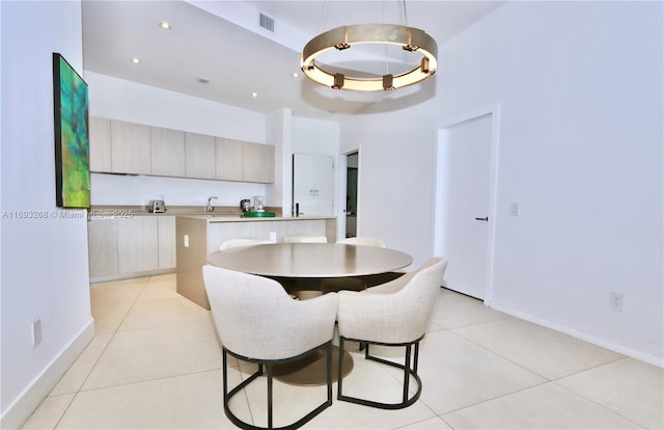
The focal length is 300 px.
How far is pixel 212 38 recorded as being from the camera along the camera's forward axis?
3.07 metres

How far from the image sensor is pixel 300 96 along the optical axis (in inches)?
185

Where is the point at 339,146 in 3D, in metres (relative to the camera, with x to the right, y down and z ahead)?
(0.16, -1.39, 6.23)

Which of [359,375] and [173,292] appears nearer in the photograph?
[359,375]

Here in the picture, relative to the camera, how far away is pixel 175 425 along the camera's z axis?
4.68 ft

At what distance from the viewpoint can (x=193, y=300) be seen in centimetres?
320

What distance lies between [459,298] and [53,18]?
13.4ft

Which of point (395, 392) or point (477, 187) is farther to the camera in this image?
point (477, 187)

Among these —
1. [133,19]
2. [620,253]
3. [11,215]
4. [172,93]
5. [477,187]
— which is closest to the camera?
[11,215]

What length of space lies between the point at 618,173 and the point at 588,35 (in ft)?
3.63

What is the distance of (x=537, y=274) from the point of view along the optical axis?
2730 millimetres

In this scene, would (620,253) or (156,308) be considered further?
(156,308)

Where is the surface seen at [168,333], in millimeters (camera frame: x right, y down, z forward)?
(-1309, 952, 2438)

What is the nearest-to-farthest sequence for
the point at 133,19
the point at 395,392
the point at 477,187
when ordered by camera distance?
the point at 395,392
the point at 133,19
the point at 477,187

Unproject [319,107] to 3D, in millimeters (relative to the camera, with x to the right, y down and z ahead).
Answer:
(-225, -1861, 5273)

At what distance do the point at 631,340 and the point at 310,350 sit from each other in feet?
7.65

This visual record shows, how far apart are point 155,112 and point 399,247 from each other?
13.7 feet

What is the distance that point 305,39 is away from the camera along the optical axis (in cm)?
341

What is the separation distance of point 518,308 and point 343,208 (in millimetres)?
3805

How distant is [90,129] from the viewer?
378 centimetres

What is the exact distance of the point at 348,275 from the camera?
4.81 ft

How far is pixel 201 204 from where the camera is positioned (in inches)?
199

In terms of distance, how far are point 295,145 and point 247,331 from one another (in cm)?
492
